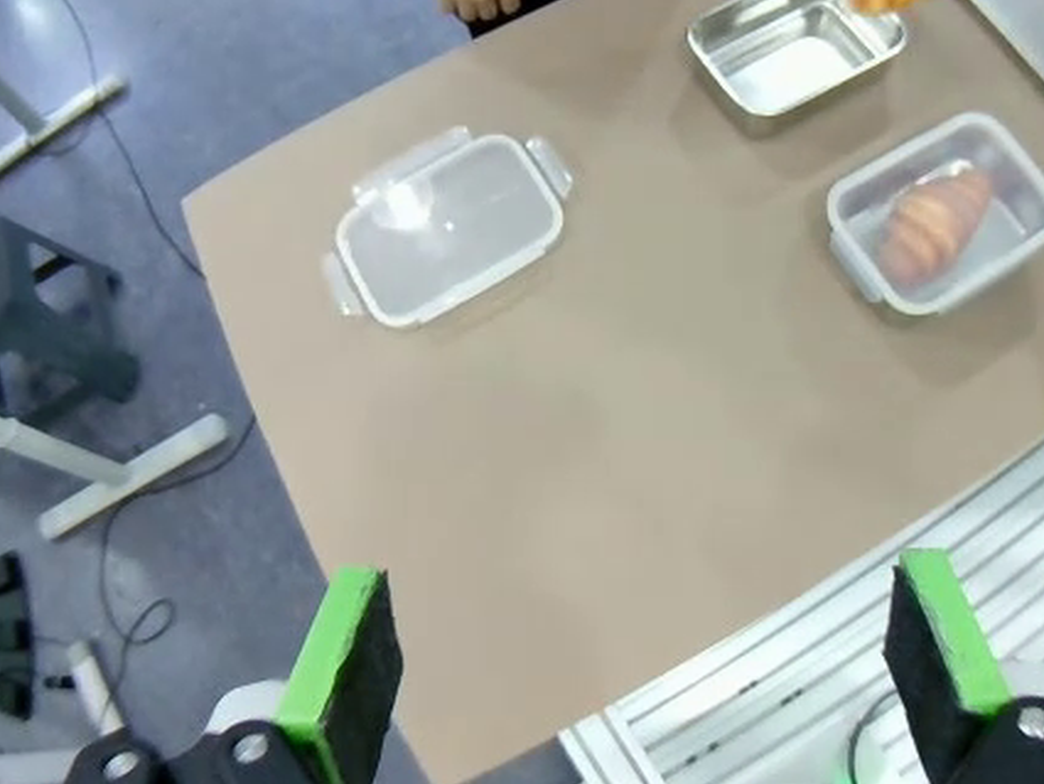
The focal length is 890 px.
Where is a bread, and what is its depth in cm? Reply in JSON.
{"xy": [934, 217], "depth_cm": 71.6}
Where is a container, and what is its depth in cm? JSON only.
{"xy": [1023, 217], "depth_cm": 74.0}
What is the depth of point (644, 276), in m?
0.752
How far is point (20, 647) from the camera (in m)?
1.459
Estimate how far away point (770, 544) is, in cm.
67.4
